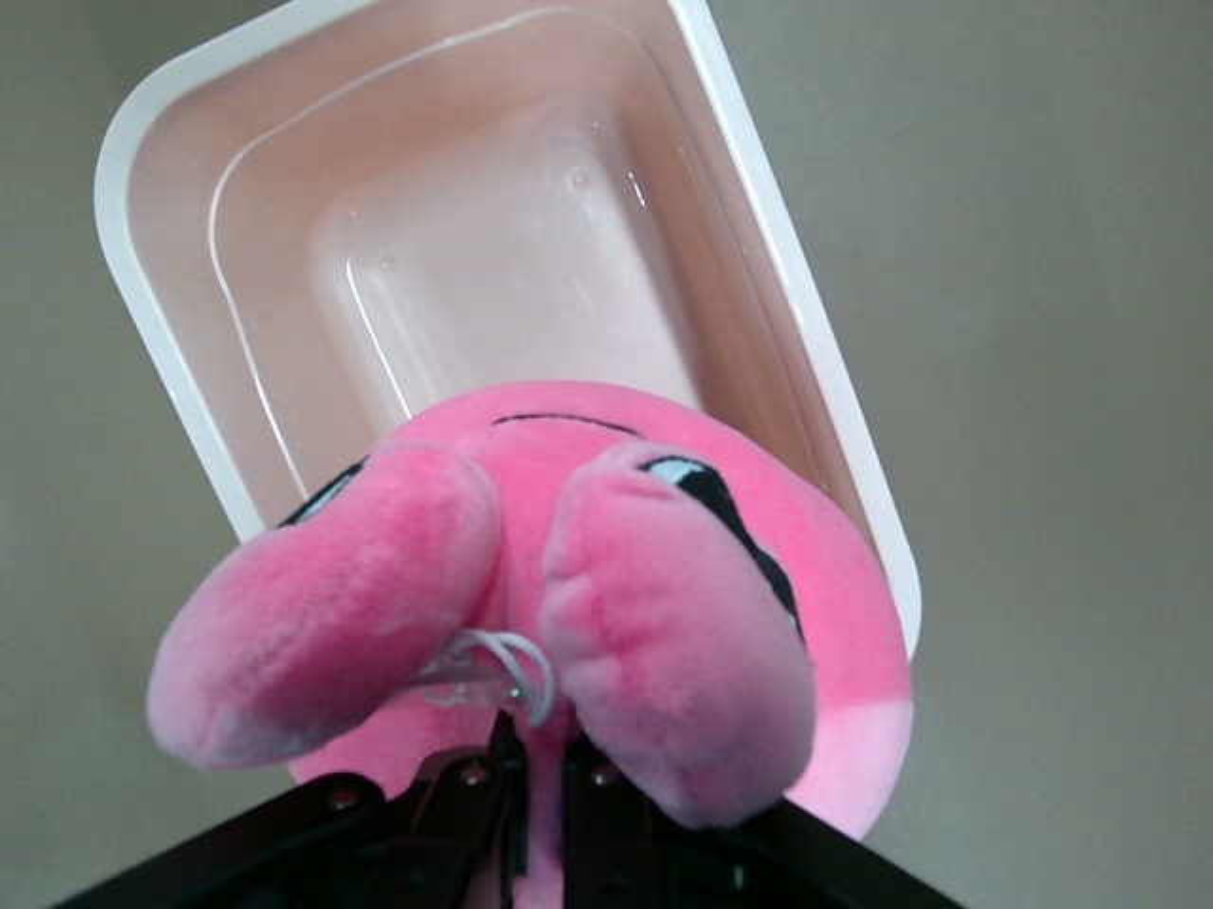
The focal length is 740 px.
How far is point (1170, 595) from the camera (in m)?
0.430
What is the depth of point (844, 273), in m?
0.403
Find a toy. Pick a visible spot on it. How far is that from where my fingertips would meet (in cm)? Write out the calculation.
Where the fingertips would meet: at (563, 724), depth ≈ 16.4 cm
Toy: at (575, 553), depth ≈ 11.0 cm
Forward = object depth - fingertip depth = 11.0 - 16.4 = -5.4 cm
Right of the fingertips ≈ 0.5 cm
Down from the fingertips ≈ -4.5 cm
Distance = √(forward² + right² + down²) = √((-5.4)² + 0.5² + (-4.5)²) = 7.0 cm
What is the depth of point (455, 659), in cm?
12.4
